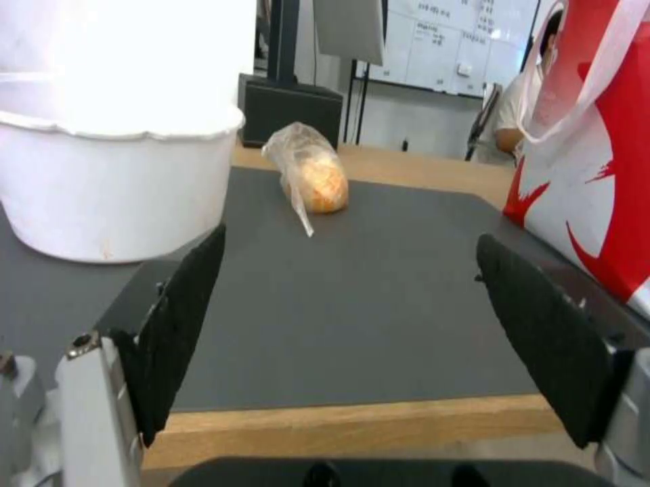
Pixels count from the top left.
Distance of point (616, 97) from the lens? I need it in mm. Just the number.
334
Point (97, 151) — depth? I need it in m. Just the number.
0.224
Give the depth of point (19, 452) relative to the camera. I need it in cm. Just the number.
6.4
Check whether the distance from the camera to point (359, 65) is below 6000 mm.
yes
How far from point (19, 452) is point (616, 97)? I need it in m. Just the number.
0.472
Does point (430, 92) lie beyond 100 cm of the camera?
yes
